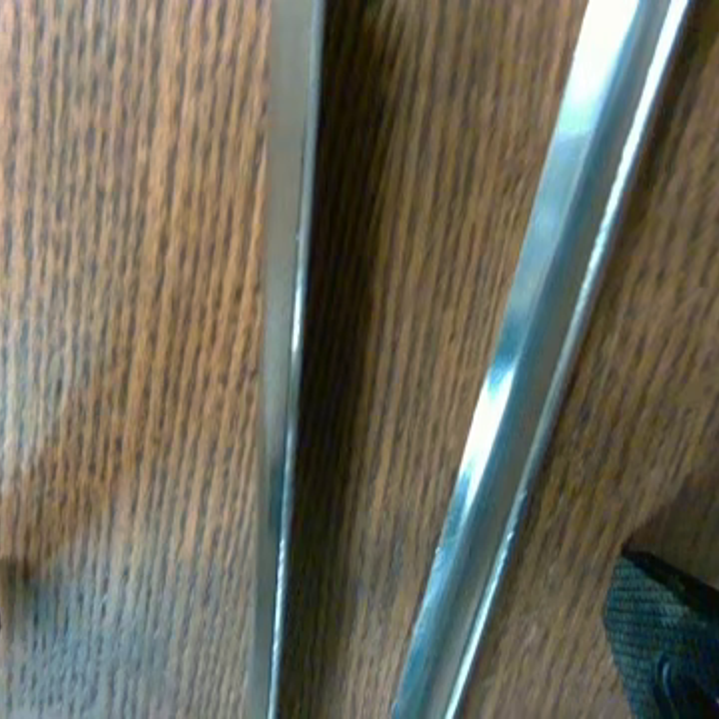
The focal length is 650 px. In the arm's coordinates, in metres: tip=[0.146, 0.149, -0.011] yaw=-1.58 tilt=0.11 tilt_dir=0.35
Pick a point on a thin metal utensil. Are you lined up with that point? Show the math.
Thin metal utensil: at (630, 30)
Where the gripper would land: (300, 577)
Error right in the picture ≈ 0.035 m
Error up in the picture ≈ 0.074 m
Picture right, in the arm's axes = (cos(yaw), sin(yaw)) = (cos(-1.58), sin(-1.58)) = (-0.009, -1.000)
Picture up, in the arm's axes = (-sin(yaw), cos(yaw)) = (1.000, -0.009)
Move = error right * picture right + error up * picture up = 0.035 * (-0.009, -1.000) + 0.074 * (1.000, -0.009) = (0.074, -0.036) m
Goal = tip + move = (0.146, 0.149) + (0.074, -0.036) = (0.220, 0.113) m
Length of the move = sqrt(0.074^2 + (-0.036)^2) = 0.082 m
Lined up (within 0.02 m)? 0.082 >= 0.02, so no
